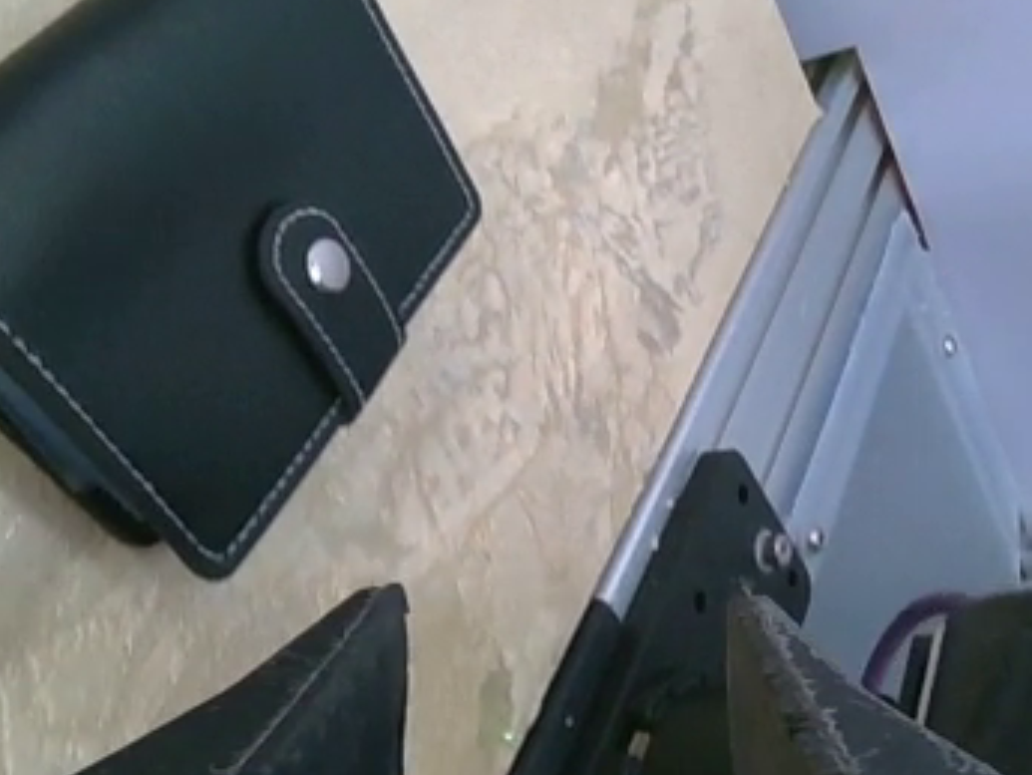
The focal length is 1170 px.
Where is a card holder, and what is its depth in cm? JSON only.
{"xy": [145, 210], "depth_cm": 18.0}
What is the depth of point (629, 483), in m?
0.321
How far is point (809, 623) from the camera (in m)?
0.395
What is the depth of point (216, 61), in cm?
19.4
